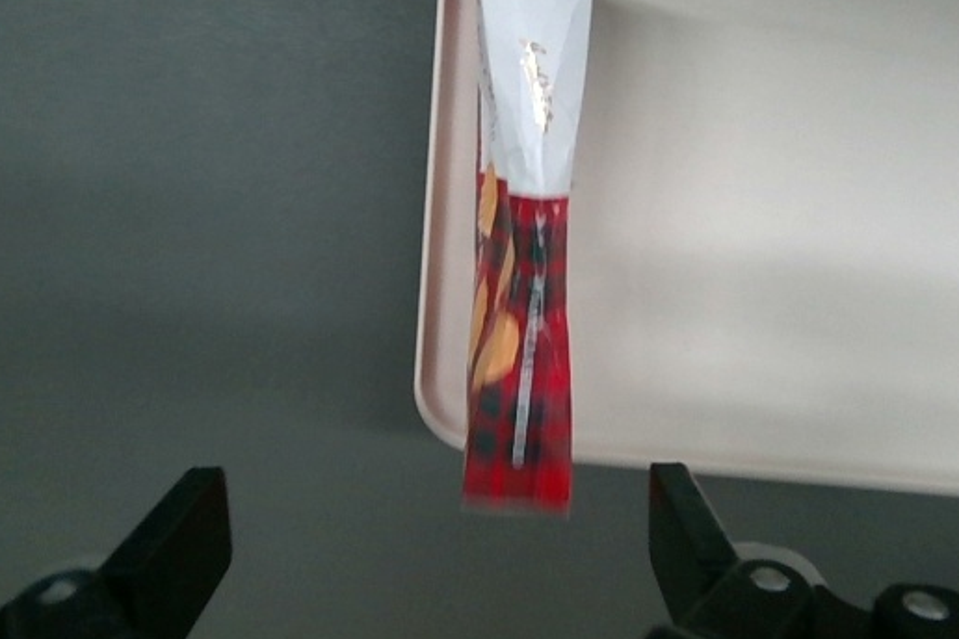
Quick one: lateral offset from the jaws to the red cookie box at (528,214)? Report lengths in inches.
Right 1.1 inches
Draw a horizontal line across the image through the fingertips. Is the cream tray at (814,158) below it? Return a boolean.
False
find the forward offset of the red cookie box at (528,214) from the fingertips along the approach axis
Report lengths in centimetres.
Approximately 9.7 centimetres
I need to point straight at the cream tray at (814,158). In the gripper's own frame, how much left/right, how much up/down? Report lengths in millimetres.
Right 166 millimetres and up 62 millimetres
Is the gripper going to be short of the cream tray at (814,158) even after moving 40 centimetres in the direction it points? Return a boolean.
False
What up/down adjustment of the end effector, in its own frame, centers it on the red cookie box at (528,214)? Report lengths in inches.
Up 1.8 inches
